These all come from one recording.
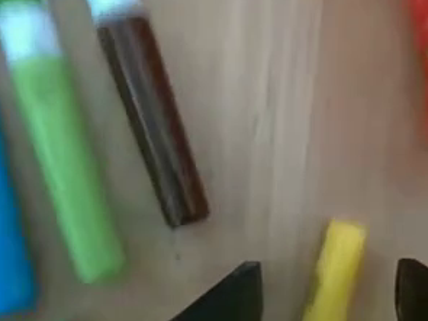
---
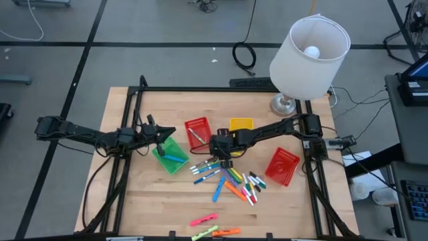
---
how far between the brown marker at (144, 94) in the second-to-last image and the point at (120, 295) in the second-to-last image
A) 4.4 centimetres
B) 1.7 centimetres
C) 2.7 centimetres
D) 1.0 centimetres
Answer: A
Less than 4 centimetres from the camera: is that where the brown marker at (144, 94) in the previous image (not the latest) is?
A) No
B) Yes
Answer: A
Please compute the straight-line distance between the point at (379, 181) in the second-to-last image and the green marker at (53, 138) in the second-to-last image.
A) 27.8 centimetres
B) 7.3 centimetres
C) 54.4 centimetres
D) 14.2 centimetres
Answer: B
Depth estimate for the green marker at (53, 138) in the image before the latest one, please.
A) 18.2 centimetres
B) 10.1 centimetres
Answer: B
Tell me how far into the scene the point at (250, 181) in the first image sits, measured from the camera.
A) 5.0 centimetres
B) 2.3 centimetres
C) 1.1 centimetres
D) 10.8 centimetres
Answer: D
